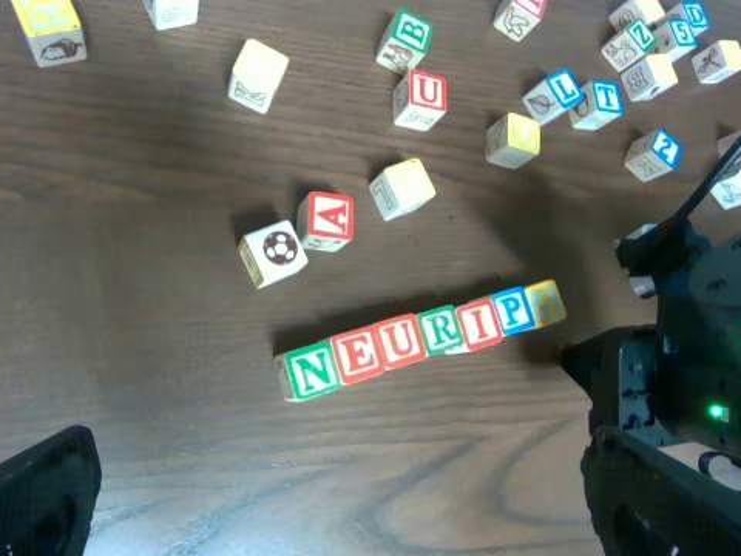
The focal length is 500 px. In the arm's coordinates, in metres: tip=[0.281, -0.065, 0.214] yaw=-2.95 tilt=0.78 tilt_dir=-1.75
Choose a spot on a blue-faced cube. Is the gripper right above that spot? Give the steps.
Blue-faced cube: at (599, 108)
Where the gripper would land: (209, 424)
Gap right in the picture ≈ 0.302 m
Gap up in the picture ≈ 0.258 m
Picture right, in the arm's axes = (cos(yaw), sin(yaw)) = (cos(-2.95), sin(-2.95)) = (-0.982, -0.190)
Picture up, in the arm's axes = (-sin(yaw), cos(yaw)) = (0.190, -0.982)
Move = gap right · picture right + gap up · picture up = 0.302 · (-0.982, -0.190) + 0.258 · (0.190, -0.982) = (-0.248, -0.311) m
Goal = tip + move = (0.281, -0.065) + (-0.248, -0.311) = (0.033, -0.376) m
Length of the move = √((-0.248)² + (-0.311)²) = 0.398 m
Lined up (within 0.02 m)? 0.398 ≥ 0.02, so no
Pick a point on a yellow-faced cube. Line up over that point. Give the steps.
Yellow-faced cube: at (513, 133)
Where the gripper would land: (209, 424)
Gap right in the picture ≈ 0.210 m
Gap up in the picture ≈ 0.215 m
Picture right, in the arm's axes = (cos(yaw), sin(yaw)) = (cos(-2.95), sin(-2.95)) = (-0.982, -0.190)
Picture up, in the arm's axes = (-sin(yaw), cos(yaw)) = (0.190, -0.982)
Move = gap right · picture right + gap up · picture up = 0.210 · (-0.982, -0.190) + 0.215 · (0.190, -0.982) = (-0.165, -0.251) m
Goal = tip + move = (0.281, -0.065) + (-0.165, -0.251) = (0.116, -0.316) m
Length of the move = √((-0.165)² + (-0.251)²) = 0.300 m
Lined up already (within 0.02 m)? 0.300 ≥ 0.02, so no
